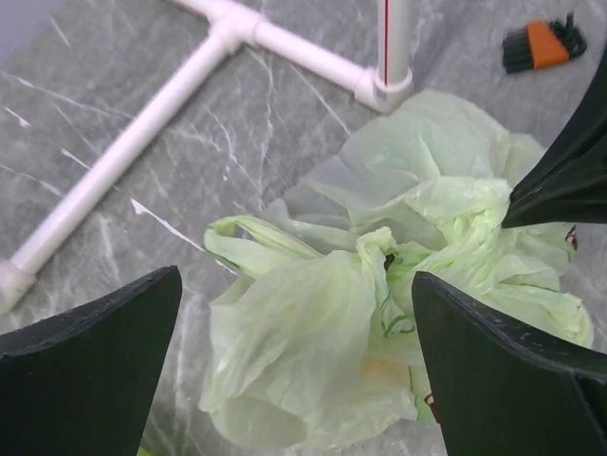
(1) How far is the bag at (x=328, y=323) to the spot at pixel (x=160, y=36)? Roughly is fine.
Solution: around 17 inches
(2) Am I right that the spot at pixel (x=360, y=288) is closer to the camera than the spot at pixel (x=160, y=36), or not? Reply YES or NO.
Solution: YES
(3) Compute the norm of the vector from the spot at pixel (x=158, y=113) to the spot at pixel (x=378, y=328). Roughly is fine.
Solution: around 13 inches
